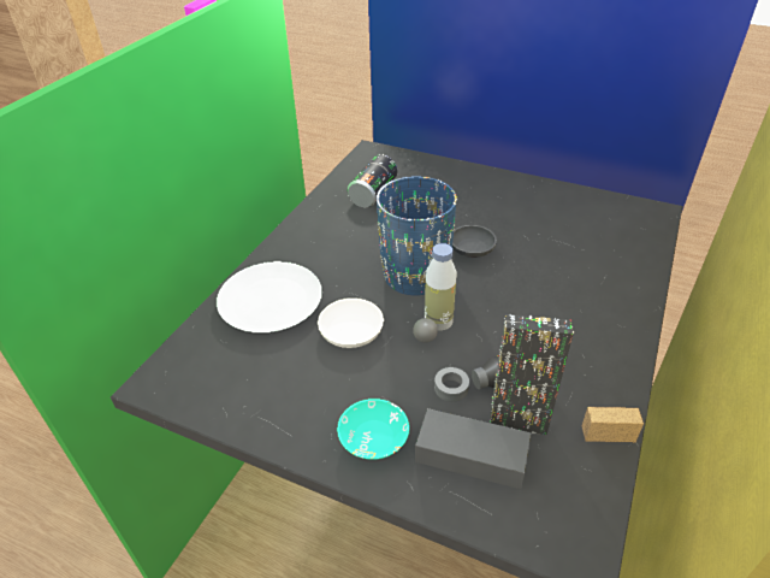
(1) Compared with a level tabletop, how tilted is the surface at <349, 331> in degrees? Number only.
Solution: 0
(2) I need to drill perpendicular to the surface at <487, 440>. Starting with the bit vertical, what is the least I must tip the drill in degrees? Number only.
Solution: 0
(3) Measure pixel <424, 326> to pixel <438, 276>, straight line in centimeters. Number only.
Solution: 9
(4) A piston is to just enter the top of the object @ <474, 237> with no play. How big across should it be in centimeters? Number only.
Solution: 8
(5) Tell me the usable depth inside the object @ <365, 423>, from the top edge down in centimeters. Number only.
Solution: 2
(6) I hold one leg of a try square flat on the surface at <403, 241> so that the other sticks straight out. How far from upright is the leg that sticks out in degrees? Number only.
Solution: 89
